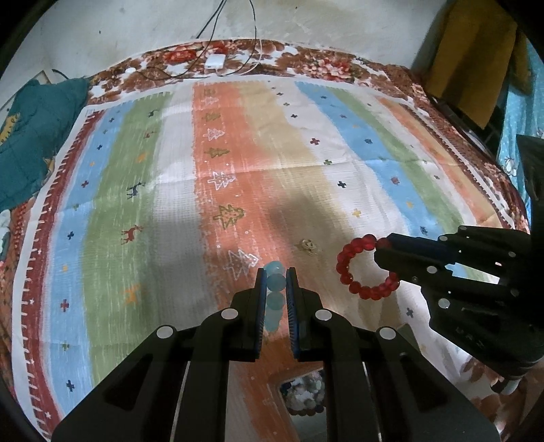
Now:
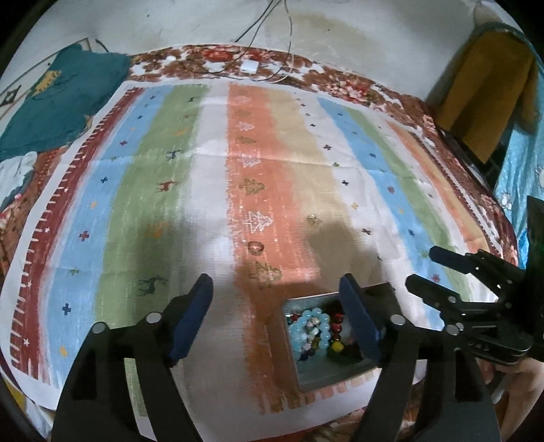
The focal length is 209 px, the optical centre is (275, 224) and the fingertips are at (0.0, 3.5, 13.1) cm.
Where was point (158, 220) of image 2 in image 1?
[130, 282]
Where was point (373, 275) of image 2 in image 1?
[387, 302]
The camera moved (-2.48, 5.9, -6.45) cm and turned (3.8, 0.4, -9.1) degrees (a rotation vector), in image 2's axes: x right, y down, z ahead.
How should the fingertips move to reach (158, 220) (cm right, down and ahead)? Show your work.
Match in image 1: (130, 282)
Lens distortion: too large to triangulate
Depth ~ 26.3 cm
Right of the camera ~ -16.5 cm
Down from the camera ~ -0.5 cm
Offset = (right, down, depth) - fingertips = (-16.5, -0.5, 26.3) - (0.0, 3.5, 13.1) = (-16.5, -4.0, 13.2) cm
Between the fingers? no
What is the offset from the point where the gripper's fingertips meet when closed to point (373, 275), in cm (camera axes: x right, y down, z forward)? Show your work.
Match in image 1: (387, 302)
Lens distortion: too large to triangulate
Depth ~ 29.2 cm
Right of the camera ~ 15.1 cm
Down from the camera ~ 7.9 cm
Offset = (right, down, depth) - fingertips = (15.1, 7.9, 29.2) - (0.0, 3.5, 13.1) = (15.1, 4.4, 16.1) cm
Between the fingers? no
